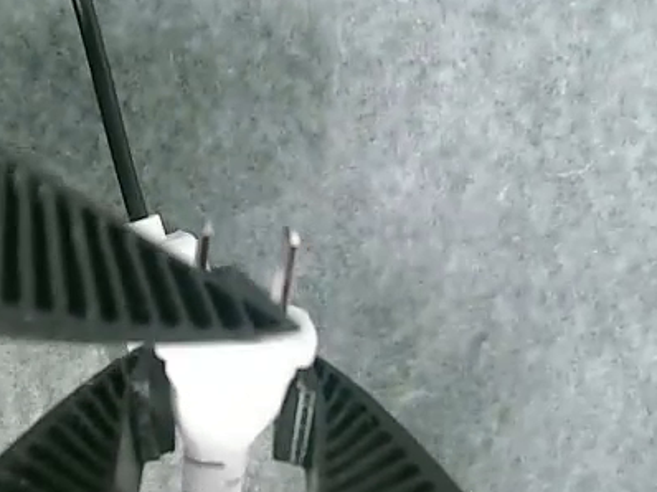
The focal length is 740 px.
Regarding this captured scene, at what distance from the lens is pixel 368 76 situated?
227 mm

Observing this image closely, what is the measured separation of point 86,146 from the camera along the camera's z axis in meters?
0.206

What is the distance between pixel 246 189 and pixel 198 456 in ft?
0.362

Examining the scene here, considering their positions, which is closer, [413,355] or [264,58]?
[264,58]

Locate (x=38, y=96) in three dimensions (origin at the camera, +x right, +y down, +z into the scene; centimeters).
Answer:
(-8.0, -4.1, 20.1)

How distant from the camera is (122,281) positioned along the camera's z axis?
0.088 meters

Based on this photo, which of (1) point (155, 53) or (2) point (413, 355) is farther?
(2) point (413, 355)

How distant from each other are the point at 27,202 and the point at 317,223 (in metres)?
0.149

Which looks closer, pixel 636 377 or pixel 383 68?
pixel 383 68

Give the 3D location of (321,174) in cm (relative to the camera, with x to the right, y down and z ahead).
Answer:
(-0.2, -2.2, 22.7)

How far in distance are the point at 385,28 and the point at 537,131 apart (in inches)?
2.37

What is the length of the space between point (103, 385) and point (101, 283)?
0.111ft

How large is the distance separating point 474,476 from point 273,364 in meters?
0.158

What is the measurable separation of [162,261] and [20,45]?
134 mm

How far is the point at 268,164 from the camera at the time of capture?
22.2 centimetres

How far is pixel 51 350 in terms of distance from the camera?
0.688 feet

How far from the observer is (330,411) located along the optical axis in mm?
115

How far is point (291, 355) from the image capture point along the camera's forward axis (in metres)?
0.121

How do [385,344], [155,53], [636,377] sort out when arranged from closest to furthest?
[155,53]
[385,344]
[636,377]

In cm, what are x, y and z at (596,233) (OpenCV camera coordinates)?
(8.9, -0.4, 25.6)

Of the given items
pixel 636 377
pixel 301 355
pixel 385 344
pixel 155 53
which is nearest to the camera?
pixel 301 355

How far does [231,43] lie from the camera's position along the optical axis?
21.4 centimetres

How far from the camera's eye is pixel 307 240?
0.228 m
